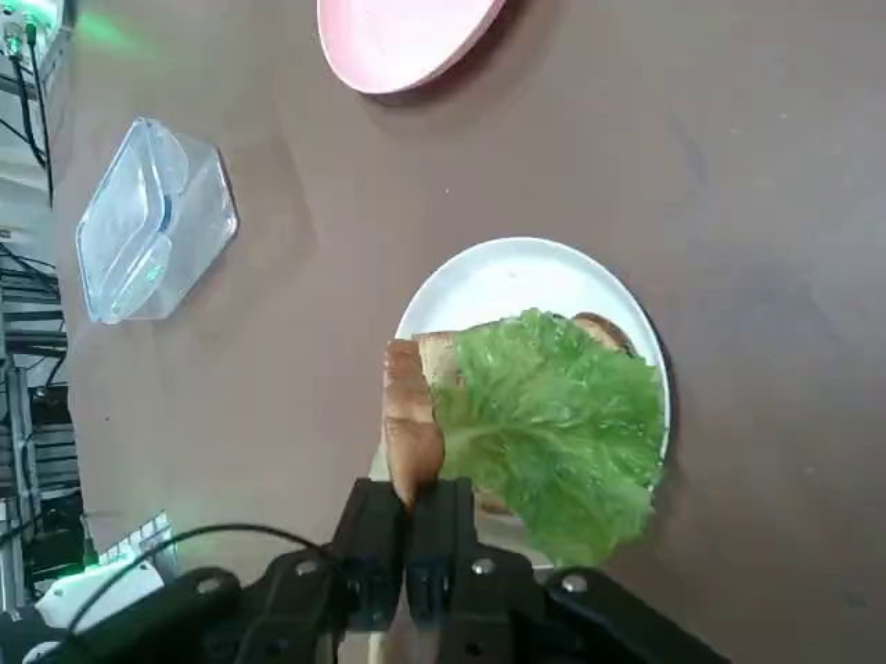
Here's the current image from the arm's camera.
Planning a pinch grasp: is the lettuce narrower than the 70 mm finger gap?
No.
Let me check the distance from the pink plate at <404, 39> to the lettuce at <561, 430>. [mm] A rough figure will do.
306 mm.
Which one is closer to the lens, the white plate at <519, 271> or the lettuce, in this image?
The lettuce.
